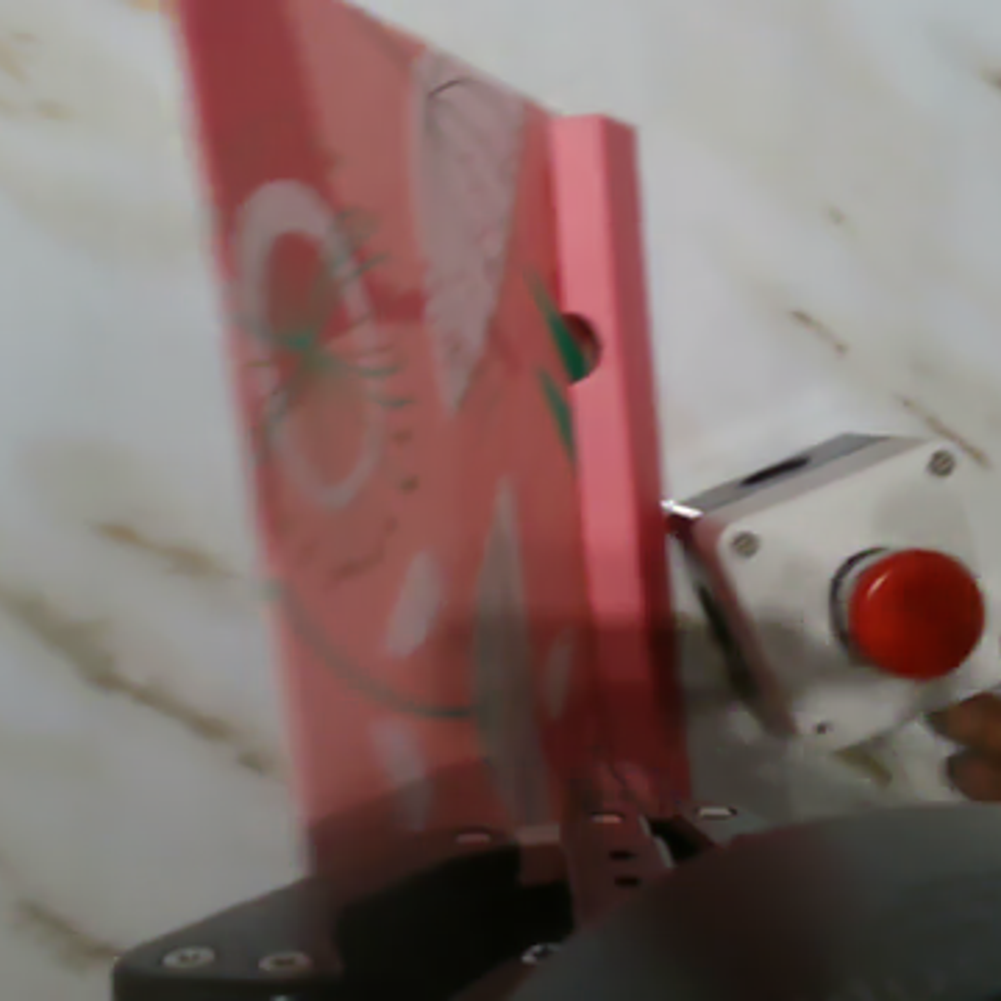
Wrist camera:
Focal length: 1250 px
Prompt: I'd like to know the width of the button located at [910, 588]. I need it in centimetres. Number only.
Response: 3.5

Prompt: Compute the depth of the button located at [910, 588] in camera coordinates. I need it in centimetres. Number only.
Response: 32.5

